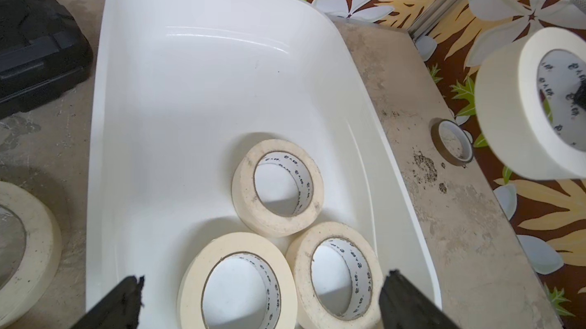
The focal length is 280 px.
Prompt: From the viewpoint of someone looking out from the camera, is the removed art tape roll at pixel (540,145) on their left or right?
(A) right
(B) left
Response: (A)

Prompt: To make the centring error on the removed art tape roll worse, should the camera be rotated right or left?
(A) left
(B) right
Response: (A)

